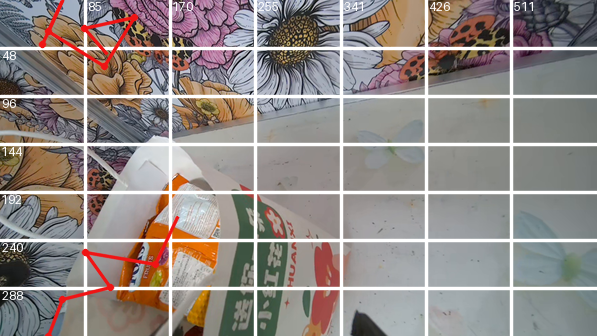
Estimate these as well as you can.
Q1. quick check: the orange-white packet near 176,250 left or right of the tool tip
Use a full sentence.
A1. Relative to my fingers, the orange-white packet near 176,250 is on my left.

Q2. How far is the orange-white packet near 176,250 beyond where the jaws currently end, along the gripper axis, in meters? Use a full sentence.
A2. The forward distance from the fingertips along the gripper's pointing direction to the orange-white packet near 176,250 is 0.118 m.

